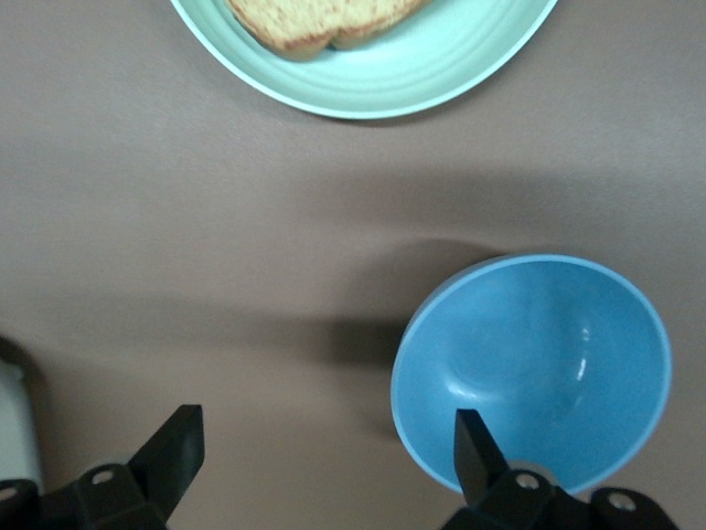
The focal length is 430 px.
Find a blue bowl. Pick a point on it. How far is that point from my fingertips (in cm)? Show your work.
Where the fingertips would meet: pixel (329, 431), depth ≈ 16.4 cm
Blue bowl: pixel (541, 359), depth ≈ 25.8 cm
Ahead = object depth - fingertip depth = 25.8 - 16.4 = 9.4 cm
Right of the fingertips ≈ 12.2 cm
Down from the fingertips ≈ -0.8 cm
Distance = √(ahead² + right² + down²) = √(9.4² + 12.2² + (-0.8)²) = 15.4 cm
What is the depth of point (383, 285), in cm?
25.2
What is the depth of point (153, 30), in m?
0.220
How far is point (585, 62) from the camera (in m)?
0.220
